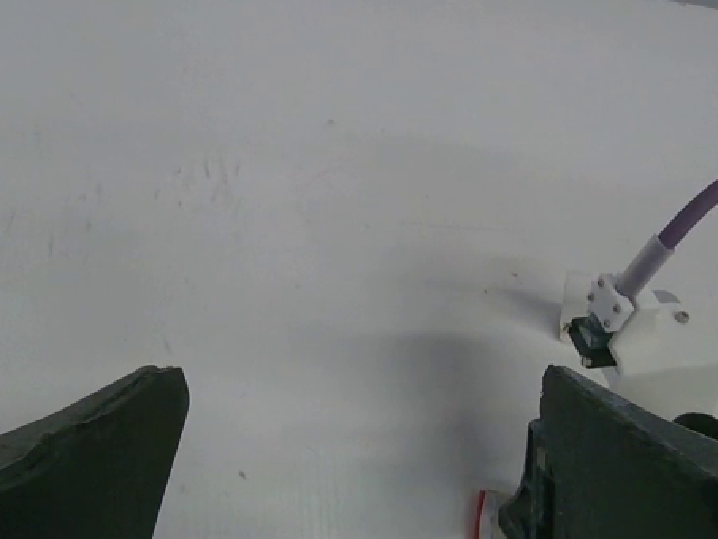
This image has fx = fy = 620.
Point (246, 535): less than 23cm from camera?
no
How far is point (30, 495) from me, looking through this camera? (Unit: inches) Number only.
3.2
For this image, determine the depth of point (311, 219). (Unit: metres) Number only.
0.435
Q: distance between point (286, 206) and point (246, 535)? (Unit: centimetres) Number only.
21.4
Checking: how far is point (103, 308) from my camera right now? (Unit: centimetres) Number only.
38.2
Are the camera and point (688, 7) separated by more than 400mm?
yes
